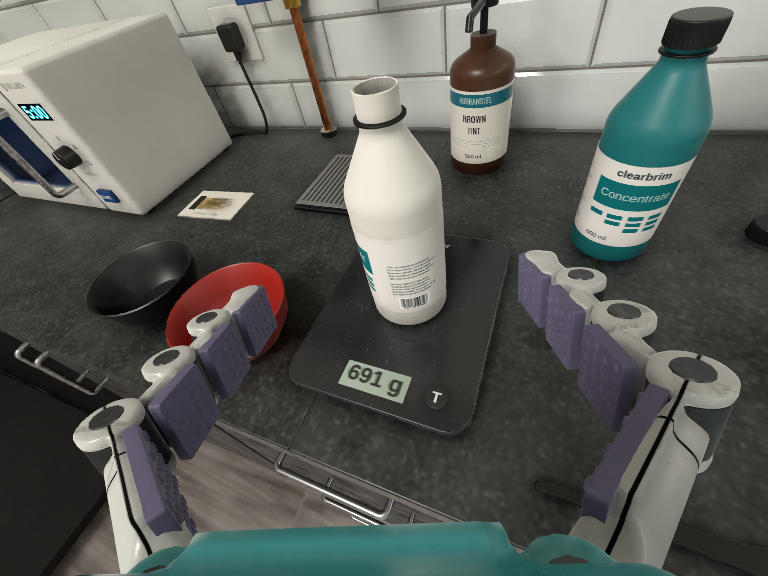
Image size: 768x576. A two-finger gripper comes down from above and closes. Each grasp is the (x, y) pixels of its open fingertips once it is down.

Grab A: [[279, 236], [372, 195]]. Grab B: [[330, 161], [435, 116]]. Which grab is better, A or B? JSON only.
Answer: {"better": "B", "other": "finger_hits_object"}

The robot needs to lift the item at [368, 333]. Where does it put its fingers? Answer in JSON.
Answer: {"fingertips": [[330, 154], [438, 132]]}

